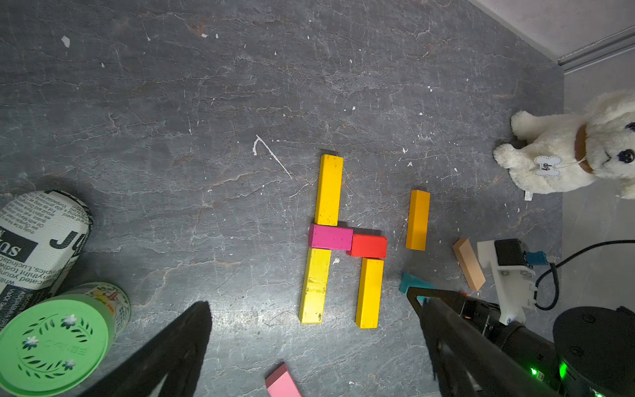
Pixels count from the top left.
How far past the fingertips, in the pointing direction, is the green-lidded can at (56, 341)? Estimated 4.3 cm.
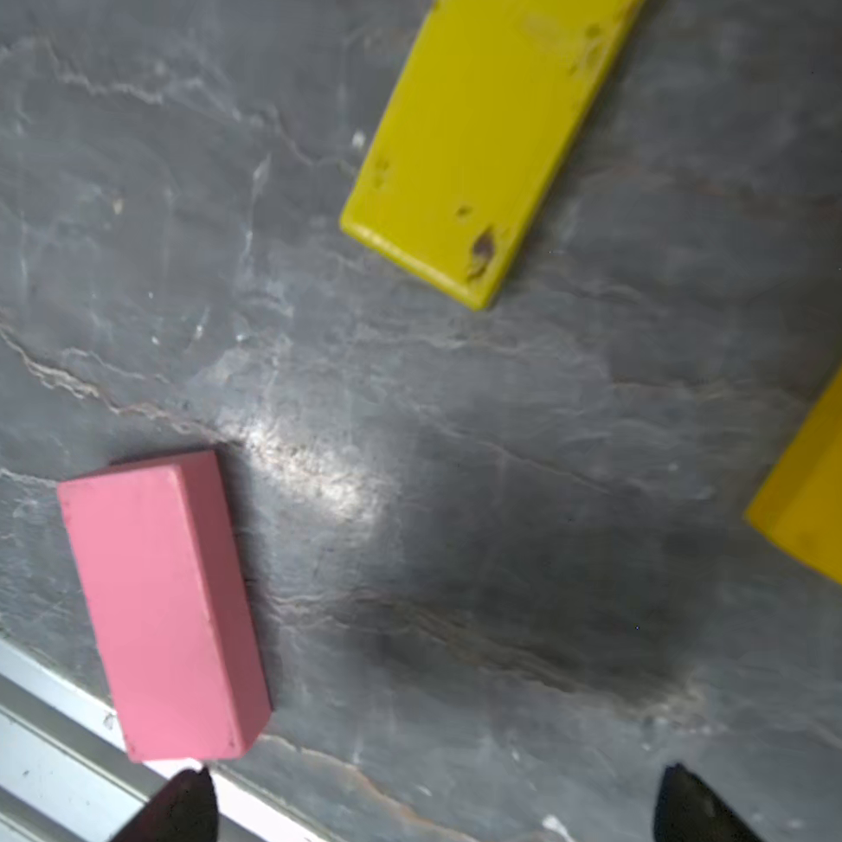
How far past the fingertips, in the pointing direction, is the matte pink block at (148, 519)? Estimated 3.6 cm.
